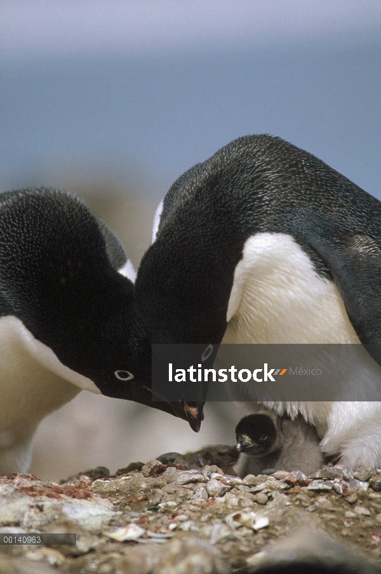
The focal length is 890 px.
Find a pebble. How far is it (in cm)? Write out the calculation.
Pixel: (126, 533)
Opposite edges: (106, 535), (145, 530)
Span in pixels = sqrt((145 - 106)^2 + (535 - 530)^2) = 39 px
Actual span ≈ 4.0 cm
Depth = focal length * actual span / span in pixels = 890 * 4.0 / 39 = 91.3 cm
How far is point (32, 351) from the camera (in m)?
1.23
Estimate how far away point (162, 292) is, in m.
1.10
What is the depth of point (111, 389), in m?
1.21
